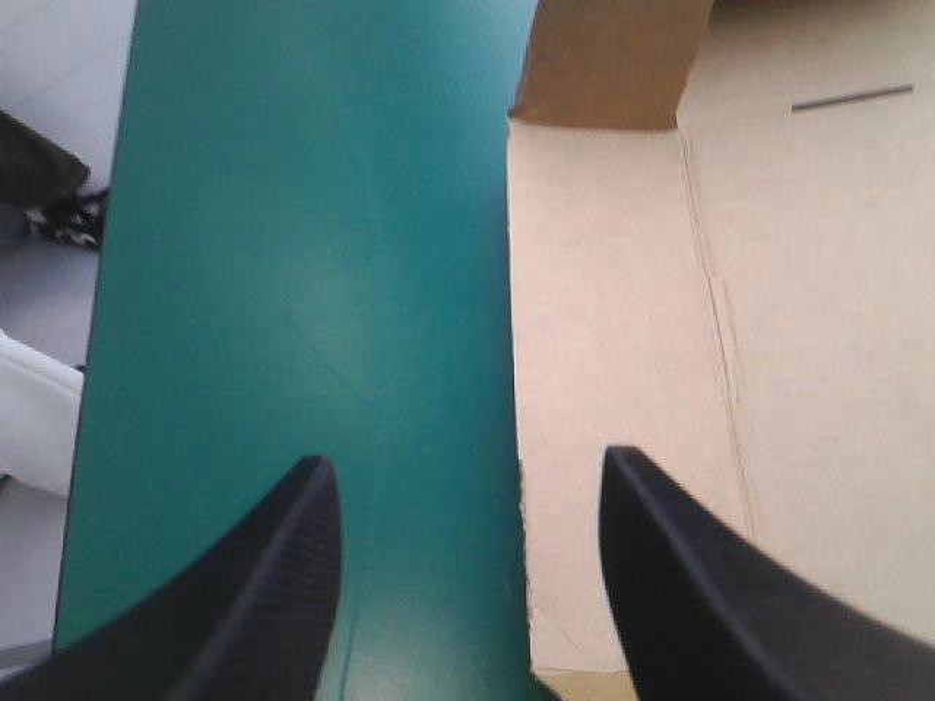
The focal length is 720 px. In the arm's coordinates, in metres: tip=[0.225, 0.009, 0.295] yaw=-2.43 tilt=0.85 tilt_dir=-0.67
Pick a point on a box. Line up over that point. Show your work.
Box: at (732, 291)
Going straight down, the gripper lands at: (580, 610)
Gap right in the picture ≈ 0.091 m
Gap up in the picture ≈ 0.146 m
Picture right, in the arm's axes = (cos(yaw), sin(yaw)) = (cos(-2.43), sin(-2.43)) = (-0.757, -0.653)
Picture up, in the arm's axes = (-sin(yaw), cos(yaw)) = (0.653, -0.757)
Move = gap right · picture right + gap up · picture up = 0.091 · (-0.757, -0.653) + 0.146 · (0.653, -0.757) = (0.026, -0.170) m
Target = tip + move = (0.225, 0.009) + (0.026, -0.170) = (0.251, -0.161) m
Distance to move = √(0.026² + (-0.170)²) = 0.172 m
Lined up before moving (within 0.02 m)? 0.172 ≥ 0.02, so no
